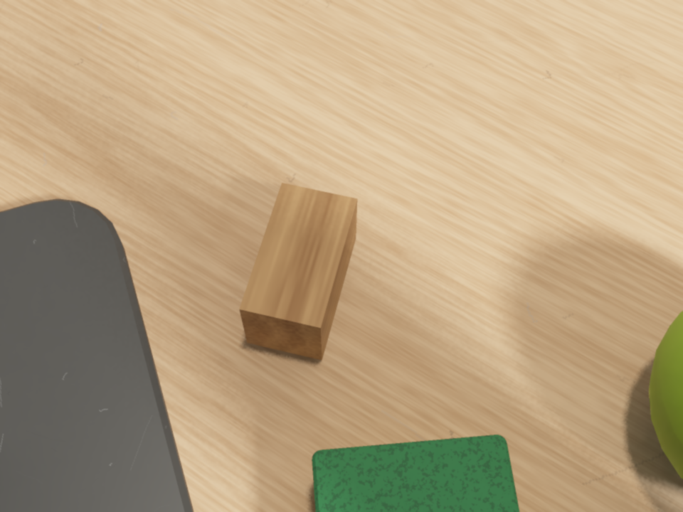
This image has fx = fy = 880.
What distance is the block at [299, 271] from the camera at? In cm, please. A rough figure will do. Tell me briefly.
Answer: 28 cm or so.
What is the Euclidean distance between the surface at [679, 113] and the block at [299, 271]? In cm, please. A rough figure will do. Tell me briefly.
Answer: Best guess: 17 cm.
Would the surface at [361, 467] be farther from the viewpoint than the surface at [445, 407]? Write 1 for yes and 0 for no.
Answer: 0
